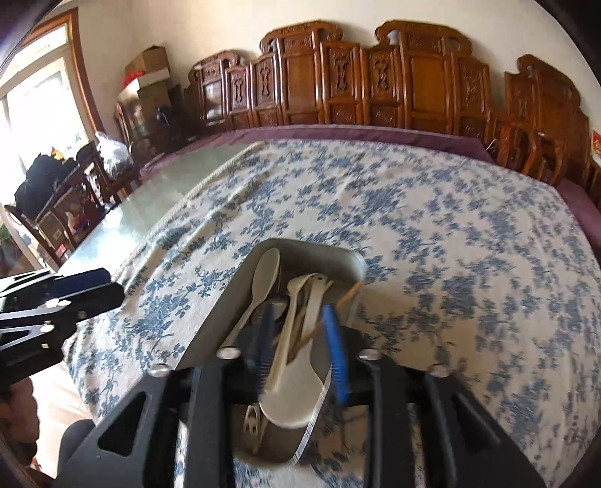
Looking at the cream spoon at (265, 276) and the wooden chopstick at (346, 297), the one further back is the cream spoon.
Between the cream fork at (289, 323) and the point at (400, 192), the one that comes first in depth is the cream fork at (289, 323).
The real-world distance between the wooden chopstick at (346, 297) and the cream fork at (289, 323) is approximately 2 in.
Seen from the camera, the point at (353, 410) lies at a depth of 6 in.
The 3D distance between the cream spoon at (265, 276) and the point at (383, 386) comes to 8 in.
The range from the camera to the point at (311, 184) is 17 in.
Along the camera's viewing axis, the point at (183, 380) is 3 in out.
